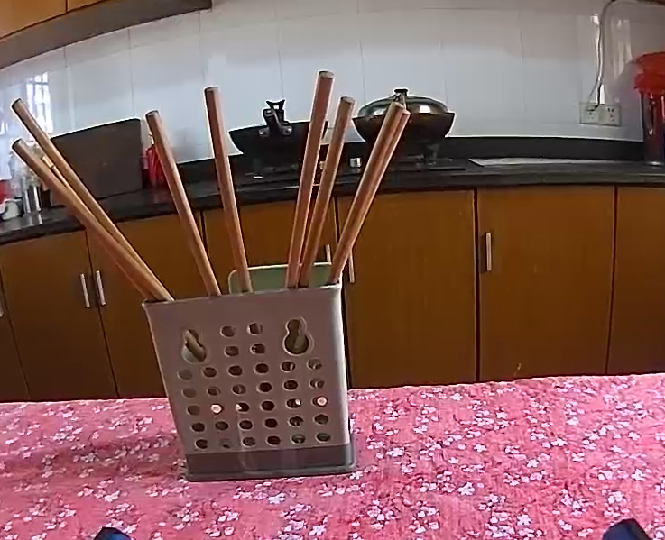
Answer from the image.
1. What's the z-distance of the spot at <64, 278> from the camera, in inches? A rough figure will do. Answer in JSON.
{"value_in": 63}
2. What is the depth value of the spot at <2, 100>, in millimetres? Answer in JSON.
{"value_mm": 2092}
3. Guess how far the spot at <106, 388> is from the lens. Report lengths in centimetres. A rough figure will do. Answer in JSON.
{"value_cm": 168}
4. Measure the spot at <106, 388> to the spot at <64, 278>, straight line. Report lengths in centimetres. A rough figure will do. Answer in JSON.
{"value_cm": 38}
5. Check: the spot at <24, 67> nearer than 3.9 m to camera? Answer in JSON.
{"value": true}
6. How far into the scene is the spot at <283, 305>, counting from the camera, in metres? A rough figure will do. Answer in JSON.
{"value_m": 0.35}
